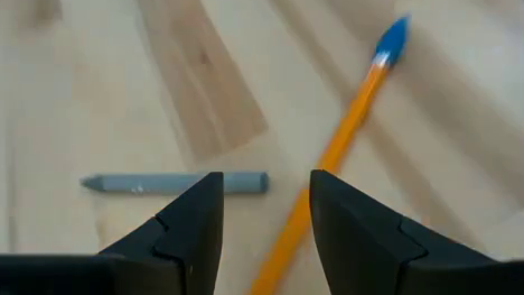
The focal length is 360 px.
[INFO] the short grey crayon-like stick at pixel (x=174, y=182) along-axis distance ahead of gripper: 4.4 cm
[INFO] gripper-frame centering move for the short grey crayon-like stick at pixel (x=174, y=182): left: 3.7 cm, then down: 2.2 cm
